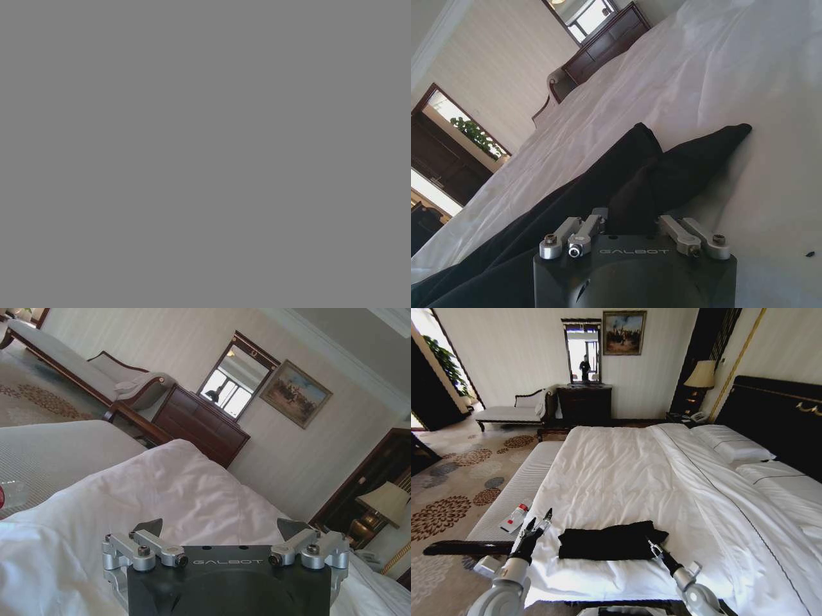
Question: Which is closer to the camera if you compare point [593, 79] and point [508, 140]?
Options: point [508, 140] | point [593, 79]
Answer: point [593, 79]

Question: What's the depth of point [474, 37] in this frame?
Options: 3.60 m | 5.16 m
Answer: 3.60 m

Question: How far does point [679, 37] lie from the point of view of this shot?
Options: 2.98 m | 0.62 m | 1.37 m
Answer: 0.62 m

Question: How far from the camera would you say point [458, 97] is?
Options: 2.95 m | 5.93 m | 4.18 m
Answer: 4.18 m

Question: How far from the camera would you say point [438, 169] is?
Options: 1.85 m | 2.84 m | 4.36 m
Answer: 4.36 m

